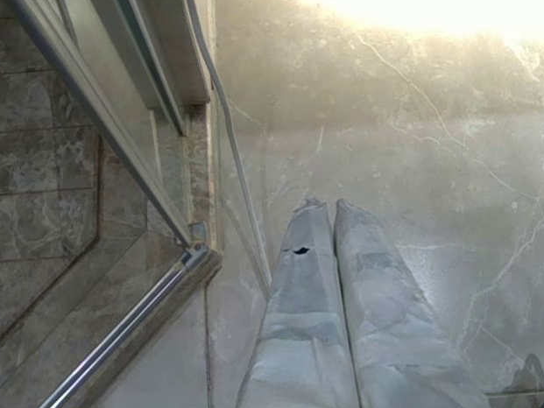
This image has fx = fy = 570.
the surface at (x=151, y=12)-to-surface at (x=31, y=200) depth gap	13 cm
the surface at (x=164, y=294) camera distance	56 cm
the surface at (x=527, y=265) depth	62 cm
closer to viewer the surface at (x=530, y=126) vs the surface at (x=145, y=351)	the surface at (x=145, y=351)
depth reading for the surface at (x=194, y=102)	62 cm
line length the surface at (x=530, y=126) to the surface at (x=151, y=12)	46 cm
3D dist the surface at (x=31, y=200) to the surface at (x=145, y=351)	20 cm
